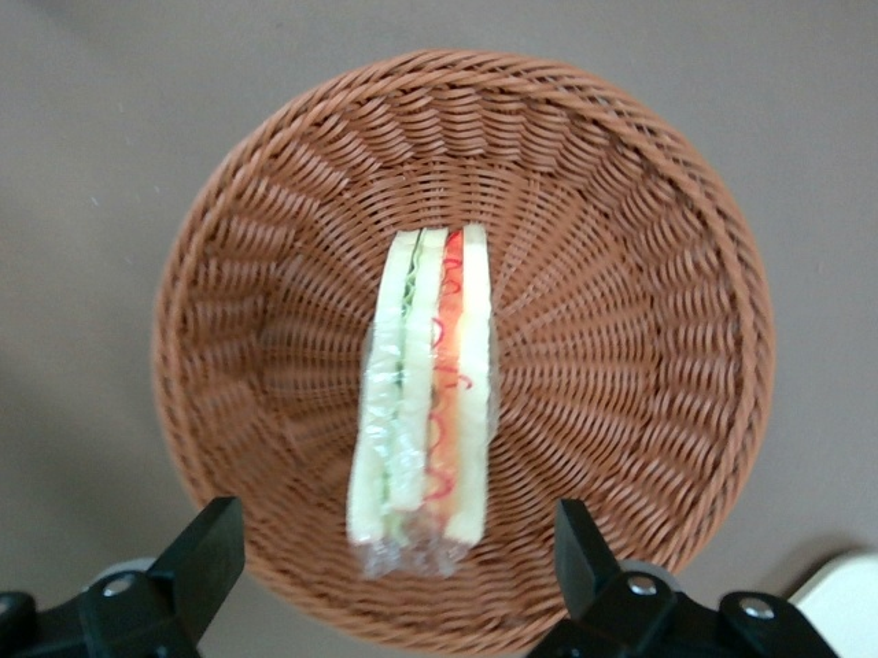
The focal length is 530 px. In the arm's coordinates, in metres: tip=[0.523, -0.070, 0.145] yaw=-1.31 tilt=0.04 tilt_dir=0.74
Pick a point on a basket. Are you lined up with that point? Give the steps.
Basket: pixel (687, 274)
Where the gripper would land: (409, 474)
Offset right in the picture ≈ 0.132 m
Offset up in the picture ≈ 0.066 m
Picture right, in the arm's axes = (cos(yaw), sin(yaw)) = (cos(-1.31), sin(-1.31)) = (0.258, -0.966)
Picture up, in the arm's axes = (-sin(yaw), cos(yaw)) = (0.966, 0.258)
Move = offset right * picture right + offset up * picture up = 0.132 * (0.258, -0.966) + 0.066 * (0.966, 0.258) = (0.098, -0.110) m
New position = tip + move = (0.523, -0.070) + (0.098, -0.110) = (0.621, -0.180) m
Length of the move = sqrt(0.098^2 + (-0.110)^2) = 0.147 m
Lined up (within 0.02 m)? 0.147 >= 0.02, so no
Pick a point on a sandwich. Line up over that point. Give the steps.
Sandwich: pixel (425, 396)
Where the gripper would land: (409, 474)
Offset right in the picture ≈ 0.006 m
Offset up in the picture ≈ 0.022 m
Picture right, in the arm's axes = (cos(yaw), sin(yaw)) = (cos(-1.31), sin(-1.31)) = (0.258, -0.966)
Picture up, in the arm's axes = (-sin(yaw), cos(yaw)) = (0.966, 0.258)
Move = offset right * picture right + offset up * picture up = 0.006 * (0.258, -0.966) + 0.022 * (0.966, 0.258) = (0.023, 0.000) m
New position = tip + move = (0.523, -0.070) + (0.023, 0.000) = (0.546, -0.070) m
Length of the move = sqrt(0.023^2 + 0.000^2) = 0.023 m
Lined up to begin with (within 0.02 m)? 0.023 >= 0.02, so no
